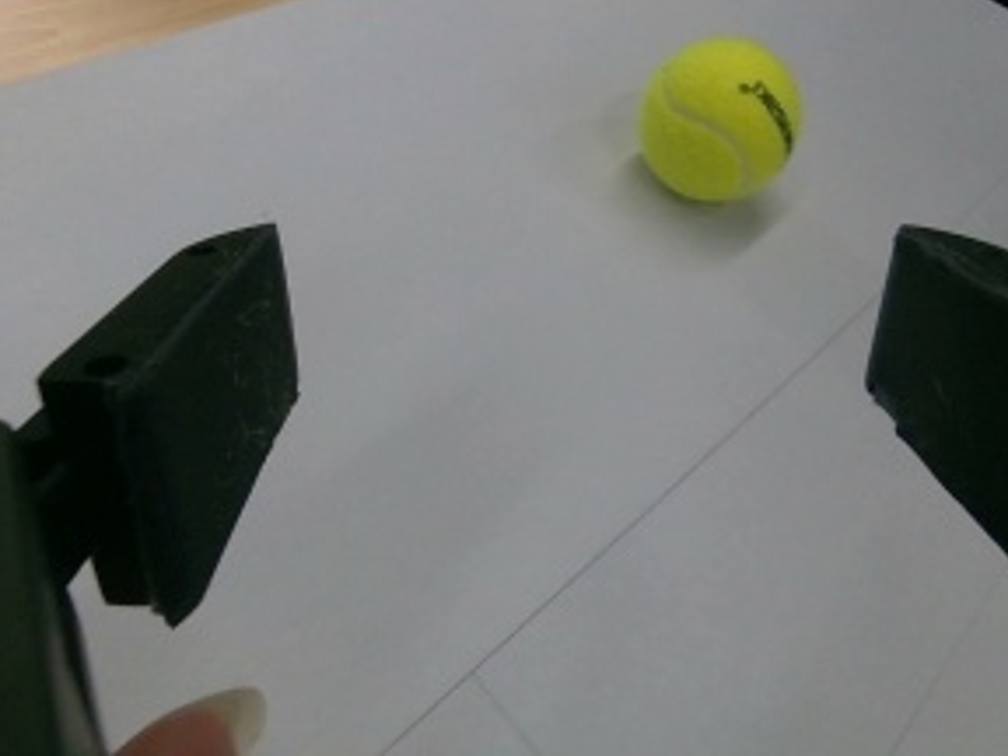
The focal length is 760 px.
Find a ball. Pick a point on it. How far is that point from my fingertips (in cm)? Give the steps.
Where the fingertips would meet: pixel (569, 303), depth ~ 10.8 cm
Ball: pixel (722, 113), depth ~ 29.0 cm
Ahead = object depth - fingertip depth = 29.0 - 10.8 = 18.2 cm
Right of the fingertips ~ 6.7 cm
Down from the fingertips ~ -8.1 cm
Distance = sqrt(ahead**2 + right**2 + down**2) = sqrt(18.2**2 + 6.7**2 + (-8.1)**2) = 21.0 cm
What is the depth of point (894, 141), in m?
0.392
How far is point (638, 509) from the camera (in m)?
0.239
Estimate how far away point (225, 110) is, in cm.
32.5
